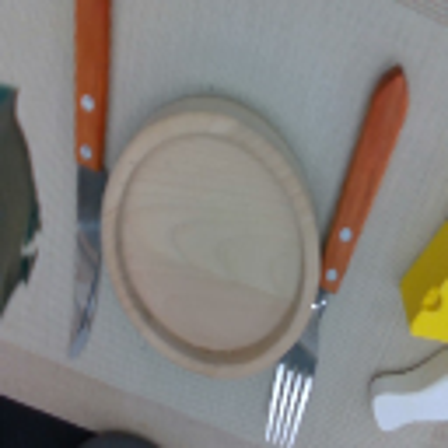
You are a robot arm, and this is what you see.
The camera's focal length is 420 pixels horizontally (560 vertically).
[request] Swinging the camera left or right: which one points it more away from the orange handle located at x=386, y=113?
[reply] left
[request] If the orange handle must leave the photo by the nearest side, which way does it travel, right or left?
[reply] right
